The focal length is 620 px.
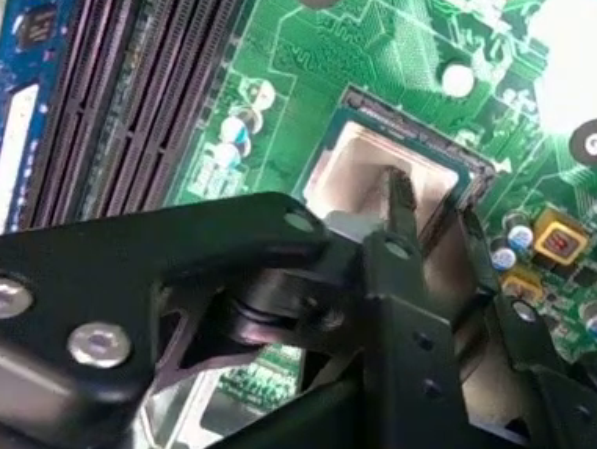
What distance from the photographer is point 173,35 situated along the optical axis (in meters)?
0.148

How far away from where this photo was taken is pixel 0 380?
0.066 metres

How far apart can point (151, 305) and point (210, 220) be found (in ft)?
0.081

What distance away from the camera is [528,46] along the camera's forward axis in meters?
0.137

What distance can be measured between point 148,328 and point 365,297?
0.038 metres

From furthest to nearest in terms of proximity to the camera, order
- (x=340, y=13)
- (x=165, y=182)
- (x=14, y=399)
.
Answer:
(x=165, y=182) → (x=340, y=13) → (x=14, y=399)

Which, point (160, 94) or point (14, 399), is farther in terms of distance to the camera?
point (160, 94)

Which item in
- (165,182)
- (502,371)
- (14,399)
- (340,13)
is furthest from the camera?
(165,182)

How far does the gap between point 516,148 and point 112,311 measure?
0.356ft

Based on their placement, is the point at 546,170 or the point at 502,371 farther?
the point at 546,170

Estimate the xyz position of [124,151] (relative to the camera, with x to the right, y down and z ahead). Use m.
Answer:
(-0.043, -0.018, 0.163)

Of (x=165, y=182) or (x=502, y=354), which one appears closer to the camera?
(x=502, y=354)

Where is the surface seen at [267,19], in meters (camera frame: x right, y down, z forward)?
(-0.007, -0.046, 0.145)

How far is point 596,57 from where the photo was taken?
135mm

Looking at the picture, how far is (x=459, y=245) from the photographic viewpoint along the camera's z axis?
13.9 cm

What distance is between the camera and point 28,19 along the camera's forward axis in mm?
127

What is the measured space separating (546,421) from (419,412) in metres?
0.025

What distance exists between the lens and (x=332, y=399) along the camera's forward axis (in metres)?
0.082

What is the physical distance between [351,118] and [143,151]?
0.174ft

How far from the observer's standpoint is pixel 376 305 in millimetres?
94

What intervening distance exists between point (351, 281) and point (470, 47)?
2.62 inches

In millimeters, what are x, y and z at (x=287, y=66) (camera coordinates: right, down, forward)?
(-2, -37, 149)

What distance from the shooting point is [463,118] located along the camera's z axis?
0.482 ft
